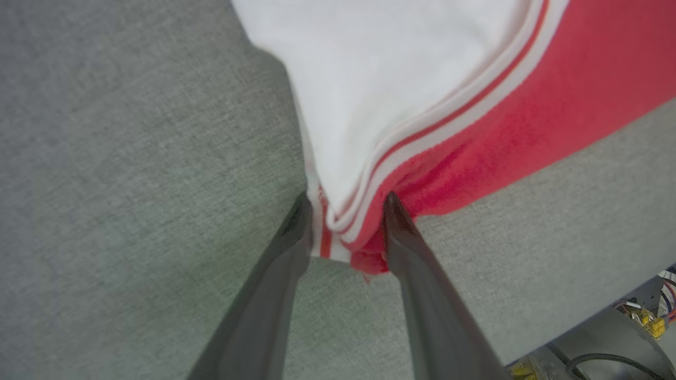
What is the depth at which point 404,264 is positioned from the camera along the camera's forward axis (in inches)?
2.92

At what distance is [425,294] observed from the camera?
0.06 m

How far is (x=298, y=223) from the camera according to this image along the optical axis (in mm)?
85

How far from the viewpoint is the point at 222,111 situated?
8.1 cm

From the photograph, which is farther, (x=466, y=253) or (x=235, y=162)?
(x=466, y=253)

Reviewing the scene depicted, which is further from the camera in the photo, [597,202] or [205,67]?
[597,202]

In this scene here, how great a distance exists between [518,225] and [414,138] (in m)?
0.06

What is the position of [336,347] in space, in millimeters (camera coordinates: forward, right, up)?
(116, -1, -76)

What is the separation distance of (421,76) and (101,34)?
0.329 feet

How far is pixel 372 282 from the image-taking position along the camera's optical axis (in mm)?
107

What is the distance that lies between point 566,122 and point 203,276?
0.504ft

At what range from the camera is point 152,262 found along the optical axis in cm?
9.2

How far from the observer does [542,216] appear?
110 mm

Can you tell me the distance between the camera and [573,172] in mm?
105

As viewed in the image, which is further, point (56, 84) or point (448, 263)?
point (448, 263)

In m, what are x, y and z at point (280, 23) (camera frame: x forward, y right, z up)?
(0.079, -0.018, 0.049)

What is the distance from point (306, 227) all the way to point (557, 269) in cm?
12.8

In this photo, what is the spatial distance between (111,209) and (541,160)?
0.16 meters

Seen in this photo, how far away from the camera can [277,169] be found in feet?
0.29

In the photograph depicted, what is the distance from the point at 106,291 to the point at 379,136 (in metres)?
0.12

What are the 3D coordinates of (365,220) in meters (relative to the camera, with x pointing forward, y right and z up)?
(0.096, 0.010, -0.015)
